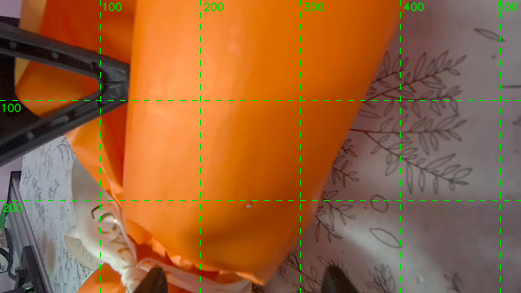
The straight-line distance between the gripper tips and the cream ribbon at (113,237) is 0.07 m.
